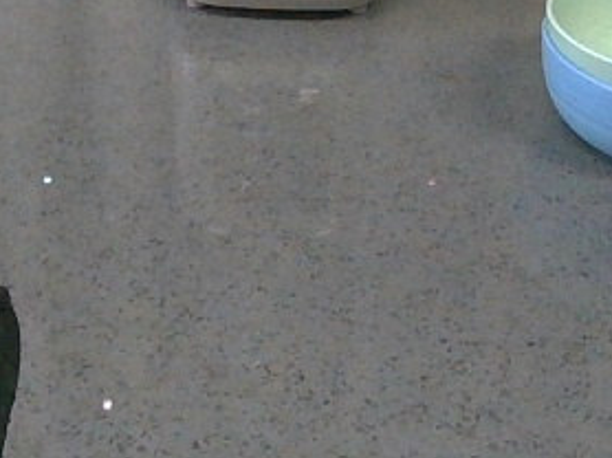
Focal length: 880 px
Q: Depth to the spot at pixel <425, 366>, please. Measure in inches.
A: Looks like 13.6 inches.
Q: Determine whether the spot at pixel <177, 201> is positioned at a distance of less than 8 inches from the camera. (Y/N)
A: N
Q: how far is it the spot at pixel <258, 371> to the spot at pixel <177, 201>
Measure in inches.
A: Best guess: 4.5 inches.
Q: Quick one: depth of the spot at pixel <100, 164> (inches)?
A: Estimated at 17.5 inches.
